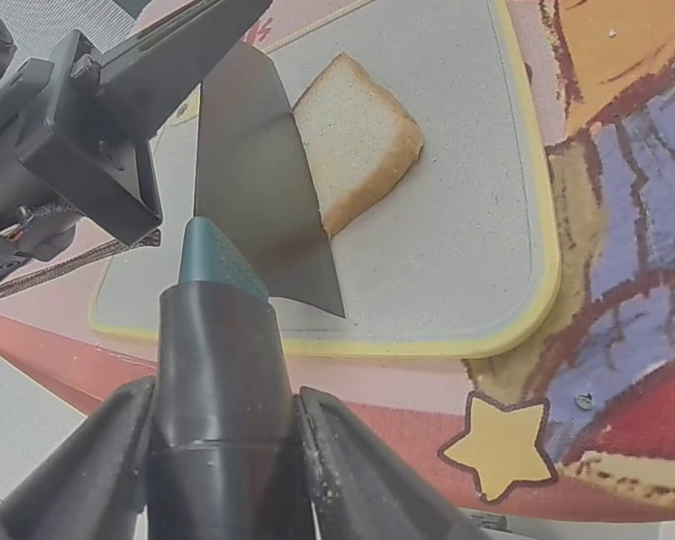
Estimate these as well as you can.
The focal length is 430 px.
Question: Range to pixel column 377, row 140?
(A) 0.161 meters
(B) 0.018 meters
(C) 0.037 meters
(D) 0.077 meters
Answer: A

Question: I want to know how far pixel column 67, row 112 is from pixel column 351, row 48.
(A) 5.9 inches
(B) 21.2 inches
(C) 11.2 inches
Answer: A

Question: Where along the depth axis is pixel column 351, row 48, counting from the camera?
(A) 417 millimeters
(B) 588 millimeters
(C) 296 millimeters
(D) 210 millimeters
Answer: D

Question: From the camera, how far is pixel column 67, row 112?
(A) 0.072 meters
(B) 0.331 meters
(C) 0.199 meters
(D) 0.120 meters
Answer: D

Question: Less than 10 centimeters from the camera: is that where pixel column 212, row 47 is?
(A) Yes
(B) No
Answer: B

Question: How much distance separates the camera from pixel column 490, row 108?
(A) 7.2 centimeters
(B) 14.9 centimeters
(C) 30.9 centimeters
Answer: B

